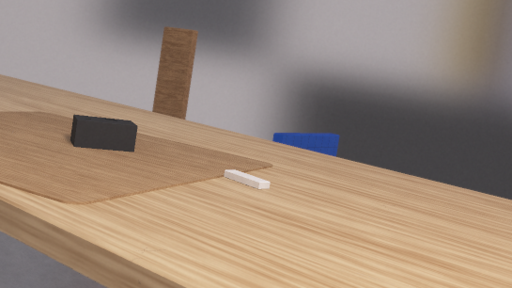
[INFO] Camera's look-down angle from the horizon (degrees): 7°
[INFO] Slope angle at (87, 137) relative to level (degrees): 90°
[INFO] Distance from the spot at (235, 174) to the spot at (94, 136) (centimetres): 18.9 centimeters
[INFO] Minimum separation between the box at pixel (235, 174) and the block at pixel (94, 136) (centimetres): 13.4 centimeters
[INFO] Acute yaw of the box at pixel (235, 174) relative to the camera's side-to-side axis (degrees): 46°
